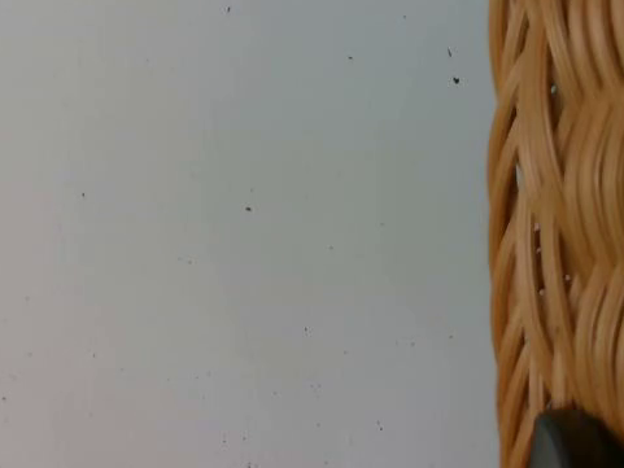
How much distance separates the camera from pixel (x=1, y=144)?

0.231 meters

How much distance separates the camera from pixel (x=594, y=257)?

0.107 meters

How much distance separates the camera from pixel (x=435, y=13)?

0.293 meters

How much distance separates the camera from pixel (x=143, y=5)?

0.250 meters

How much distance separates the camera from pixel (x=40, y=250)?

0.233 meters

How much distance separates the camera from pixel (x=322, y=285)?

0.267 meters

